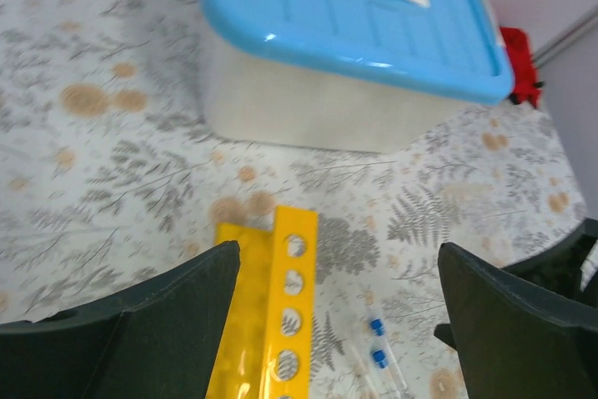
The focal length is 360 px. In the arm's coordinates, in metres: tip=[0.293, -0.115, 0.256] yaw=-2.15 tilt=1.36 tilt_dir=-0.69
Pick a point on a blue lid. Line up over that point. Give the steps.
Blue lid: pixel (405, 45)
Going straight down, the gripper lands at: (242, 312)
Offset right in the image: about 0.093 m
Offset up in the image: about 0.231 m
Image right, in the arm's axes = (cos(yaw), sin(yaw)) = (cos(-2.15), sin(-2.15)) = (-0.547, -0.837)
Image up, in the arm's axes = (-sin(yaw), cos(yaw)) = (0.837, -0.547)
Move = offset right * image right + offset up * image up = 0.093 * (-0.547, -0.837) + 0.231 * (0.837, -0.547) = (0.142, -0.204) m
New position = tip + move = (0.293, -0.115) + (0.142, -0.204) = (0.435, -0.319) m
Distance to move = sqrt(0.142^2 + (-0.204)^2) = 0.249 m
Lined up before the move (within 0.02 m)? 0.249 >= 0.02, so no
